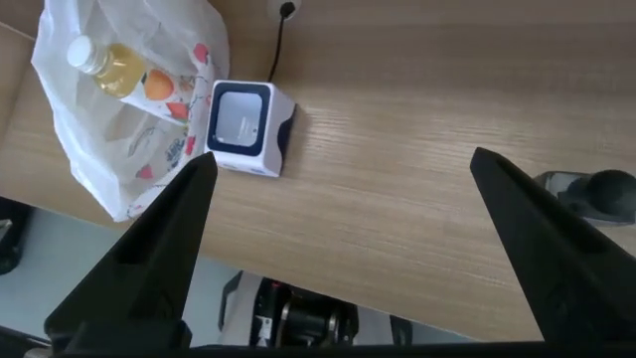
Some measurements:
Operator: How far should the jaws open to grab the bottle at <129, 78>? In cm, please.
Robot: 6 cm
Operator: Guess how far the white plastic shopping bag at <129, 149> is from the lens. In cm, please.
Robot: 54 cm
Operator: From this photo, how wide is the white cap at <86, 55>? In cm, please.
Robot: 4 cm
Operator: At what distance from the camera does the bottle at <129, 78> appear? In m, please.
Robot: 0.39 m
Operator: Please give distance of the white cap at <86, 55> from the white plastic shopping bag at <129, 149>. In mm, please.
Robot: 220 mm
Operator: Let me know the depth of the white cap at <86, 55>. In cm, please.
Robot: 35 cm
